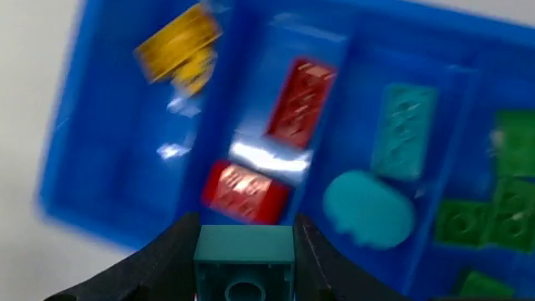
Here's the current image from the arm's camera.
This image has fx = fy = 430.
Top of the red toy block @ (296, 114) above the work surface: 3 cm
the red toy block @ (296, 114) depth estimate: 31 cm
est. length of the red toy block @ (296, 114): 6 cm
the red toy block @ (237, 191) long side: 6 cm
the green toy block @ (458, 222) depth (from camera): 30 cm
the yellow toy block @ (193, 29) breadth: 3 cm
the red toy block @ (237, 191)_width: 4 cm
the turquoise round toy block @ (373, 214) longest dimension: 6 cm
